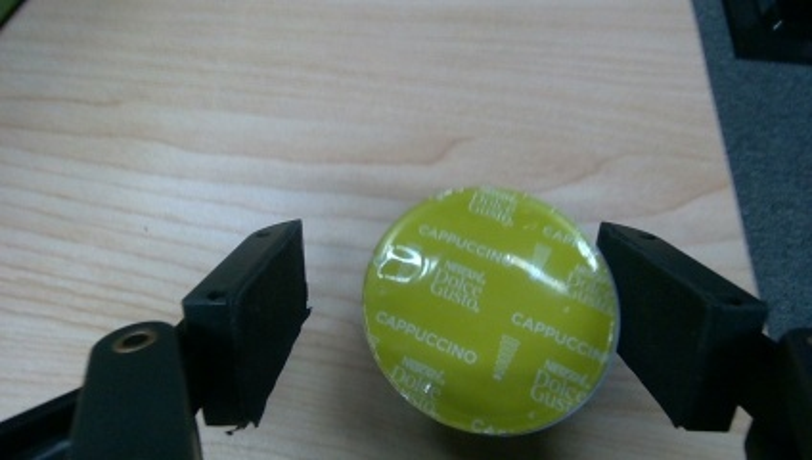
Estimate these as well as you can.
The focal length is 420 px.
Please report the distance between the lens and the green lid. Approx. 8.8 centimetres
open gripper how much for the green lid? Approx. 5.0 centimetres
